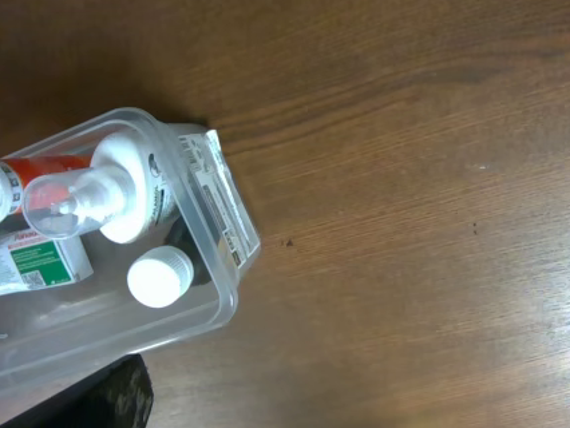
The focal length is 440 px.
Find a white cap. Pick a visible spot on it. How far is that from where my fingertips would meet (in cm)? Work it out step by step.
Where the fingertips would meet: at (345, 378), depth ≈ 9.5 cm
White cap: at (161, 269), depth ≈ 22.9 cm
Ahead = object depth − fingertip depth = 22.9 − 9.5 = 13.4 cm
Right of the fingertips ≈ -9.8 cm
Down from the fingertips ≈ -0.8 cm
Distance = √(ahead² + right² + down²) = √(13.4² + (-9.8)² + (-0.8)²) = 16.6 cm
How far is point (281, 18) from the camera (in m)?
0.300
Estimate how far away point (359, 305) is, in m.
0.348
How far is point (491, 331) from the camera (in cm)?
34.2
